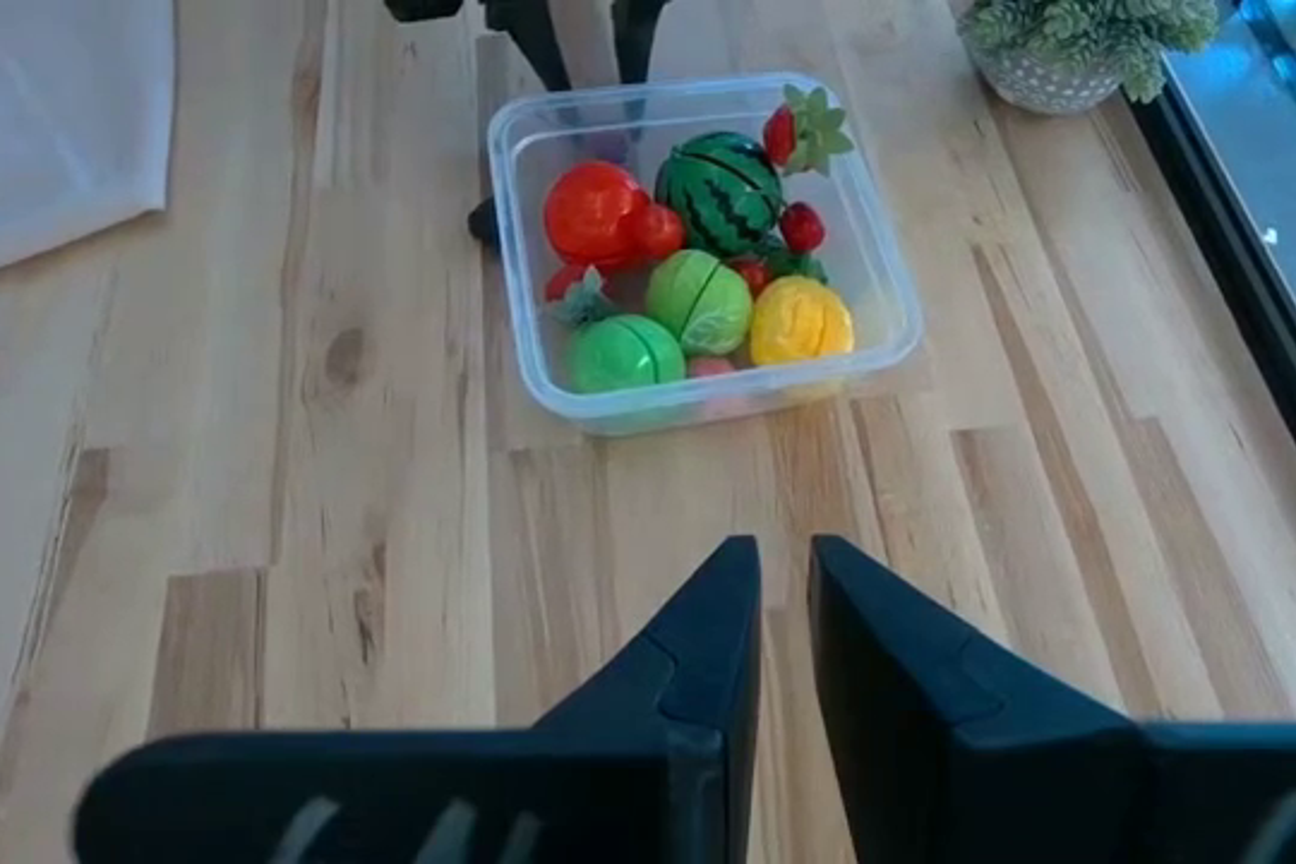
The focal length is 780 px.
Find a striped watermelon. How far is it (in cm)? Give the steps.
Location: (718, 181)
Edge pixels: (688, 143), (758, 246)
Apparent size = sqrt((758 - 688)^2 + (246 - 143)^2) = 125 px
True size: about 6.3 cm
Depth = focal length * true size / apparent size = 780 * 6.3 / 125 = 39.3 cm
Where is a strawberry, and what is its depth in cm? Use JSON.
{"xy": [798, 217], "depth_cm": 40.2}
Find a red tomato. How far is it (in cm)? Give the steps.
Location: (596, 195)
Edge pixels: (577, 262), (608, 164)
Apparent size = sqrt((608 - 577)^2 + (262 - 164)^2) = 103 px
True size: about 5.5 cm
Depth = focal length * true size / apparent size = 780 * 5.5 / 103 = 41.7 cm
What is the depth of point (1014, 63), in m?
0.473
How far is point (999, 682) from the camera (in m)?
0.064
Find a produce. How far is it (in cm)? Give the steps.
Location: (697, 291)
Edge pixels: (662, 263), (740, 342)
Apparent size = sqrt((740 - 662)^2 + (342 - 263)^2) = 111 px
True size: about 5.4 cm
Depth = focal length * true size / apparent size = 780 * 5.4 / 111 = 37.9 cm
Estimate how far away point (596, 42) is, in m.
0.393
